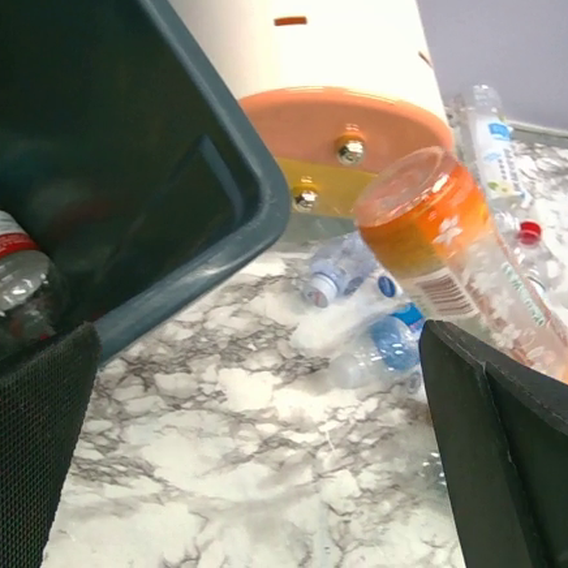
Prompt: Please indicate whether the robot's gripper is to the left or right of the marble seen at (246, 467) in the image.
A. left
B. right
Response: B

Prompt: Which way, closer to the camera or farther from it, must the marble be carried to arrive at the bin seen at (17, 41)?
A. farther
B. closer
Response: B

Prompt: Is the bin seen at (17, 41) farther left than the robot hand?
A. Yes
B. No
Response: A

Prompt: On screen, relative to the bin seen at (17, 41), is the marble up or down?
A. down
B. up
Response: A

